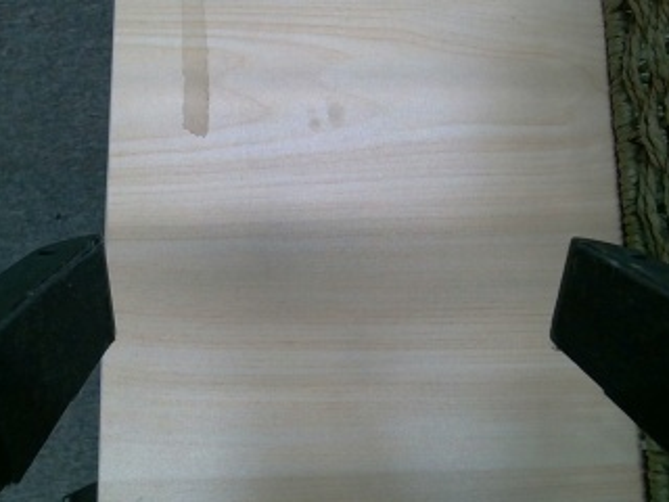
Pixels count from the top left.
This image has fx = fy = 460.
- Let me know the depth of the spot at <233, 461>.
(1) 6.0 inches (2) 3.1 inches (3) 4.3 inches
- 1
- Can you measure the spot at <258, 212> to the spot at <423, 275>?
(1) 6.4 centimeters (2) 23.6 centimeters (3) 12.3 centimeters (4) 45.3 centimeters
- 1
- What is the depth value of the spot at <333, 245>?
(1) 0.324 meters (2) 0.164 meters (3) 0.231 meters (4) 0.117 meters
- 2
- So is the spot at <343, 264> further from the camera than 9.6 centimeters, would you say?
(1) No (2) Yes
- 2
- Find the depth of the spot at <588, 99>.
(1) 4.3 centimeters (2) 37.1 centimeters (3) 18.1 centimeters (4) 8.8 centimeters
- 3
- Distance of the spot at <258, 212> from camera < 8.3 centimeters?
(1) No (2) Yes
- 1
